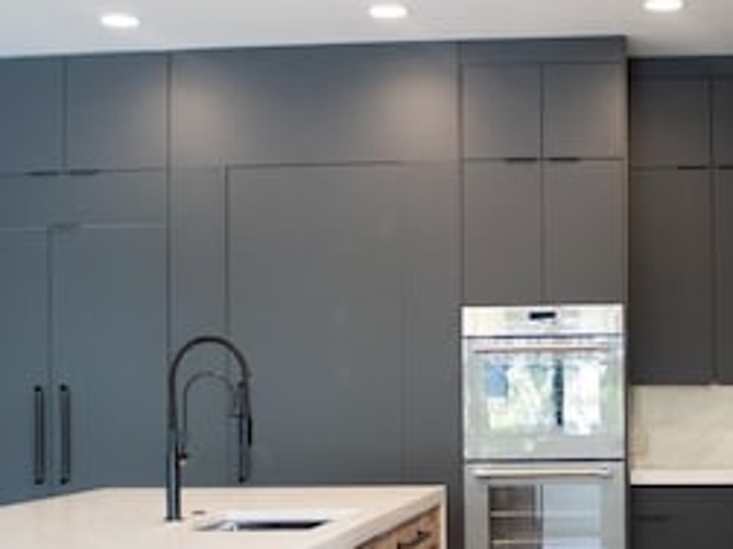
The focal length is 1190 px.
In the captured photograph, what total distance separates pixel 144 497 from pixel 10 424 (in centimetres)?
189

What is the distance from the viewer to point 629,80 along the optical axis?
5455 mm

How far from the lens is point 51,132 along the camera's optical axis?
225 inches

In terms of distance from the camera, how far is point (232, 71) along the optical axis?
5525mm

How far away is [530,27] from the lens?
5084 millimetres

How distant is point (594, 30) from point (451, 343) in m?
1.47

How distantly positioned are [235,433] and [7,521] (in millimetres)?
2162

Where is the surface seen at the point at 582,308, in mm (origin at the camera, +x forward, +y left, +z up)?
(5038, -924, -141)

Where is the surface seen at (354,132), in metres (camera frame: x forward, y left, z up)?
(5.38, 0.04, 0.61)

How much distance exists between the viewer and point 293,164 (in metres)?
5.43

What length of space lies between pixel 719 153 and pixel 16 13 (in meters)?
3.01

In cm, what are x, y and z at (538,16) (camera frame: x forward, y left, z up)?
(492, -71, 105)

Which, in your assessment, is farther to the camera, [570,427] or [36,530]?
[570,427]

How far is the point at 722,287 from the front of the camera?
5304 millimetres

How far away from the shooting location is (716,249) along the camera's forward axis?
5320 mm

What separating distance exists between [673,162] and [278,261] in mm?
1836

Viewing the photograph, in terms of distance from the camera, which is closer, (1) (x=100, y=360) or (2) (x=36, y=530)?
(2) (x=36, y=530)

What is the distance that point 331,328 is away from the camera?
5312 millimetres

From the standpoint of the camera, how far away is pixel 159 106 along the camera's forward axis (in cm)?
560

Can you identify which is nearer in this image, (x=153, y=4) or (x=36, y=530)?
(x=36, y=530)

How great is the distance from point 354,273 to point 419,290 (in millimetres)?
297
